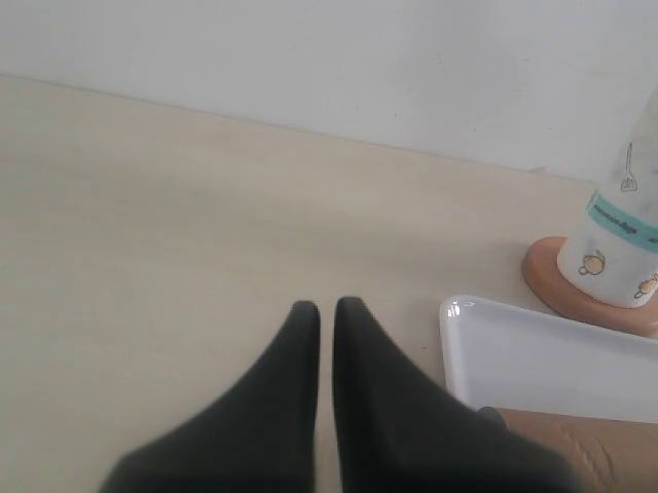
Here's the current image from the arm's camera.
* **sensor-to-pixel (249, 438) distance:** 0.061 m
* **extra camera distance pixel (210, 186) compared to pixel (479, 324):** 0.097 m
* **Euclidean pixel (249, 438)–pixel (330, 261):** 0.375 m
* **pixel (268, 42) vs pixel (550, 173) farther:** Pixel (550, 173)
* **depth at pixel (386, 431):** 0.064 m
* **measured depth of pixel (330, 261):** 0.437 m
* **real distance pixel (268, 42) to pixel (479, 324):** 0.408 m
